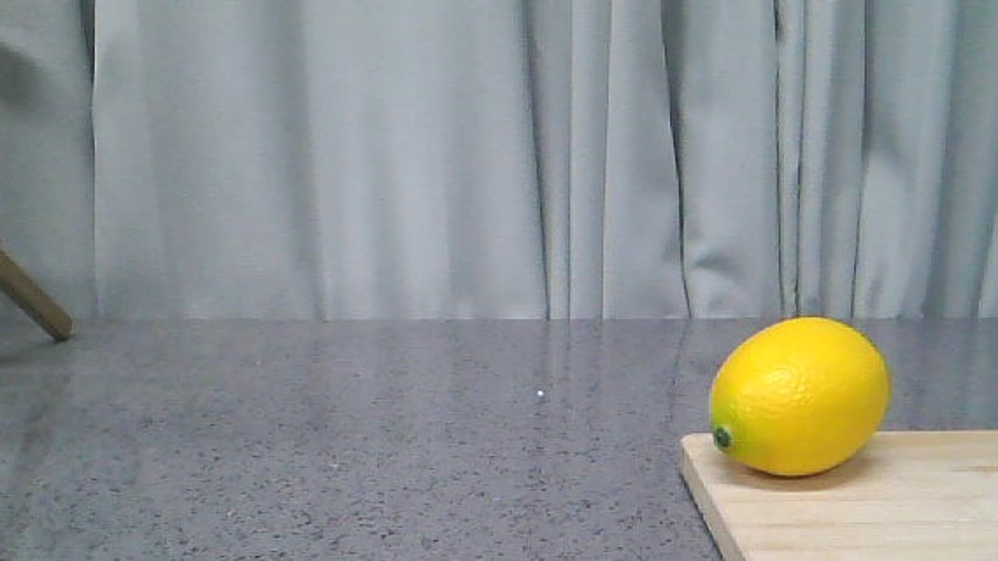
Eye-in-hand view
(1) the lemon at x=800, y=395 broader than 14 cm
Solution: No.
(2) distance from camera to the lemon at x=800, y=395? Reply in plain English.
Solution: 35.5 cm.
